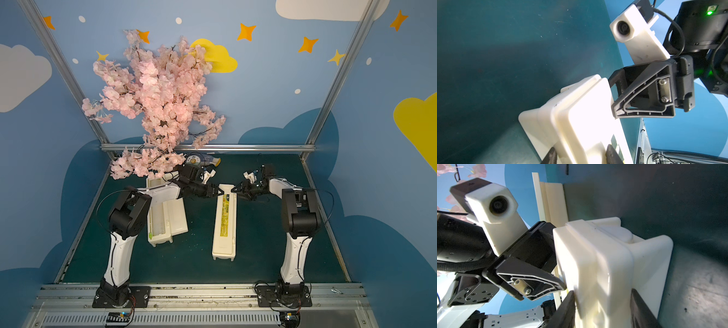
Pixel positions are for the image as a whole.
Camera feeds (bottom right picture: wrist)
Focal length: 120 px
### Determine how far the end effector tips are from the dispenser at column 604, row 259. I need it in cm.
3.7

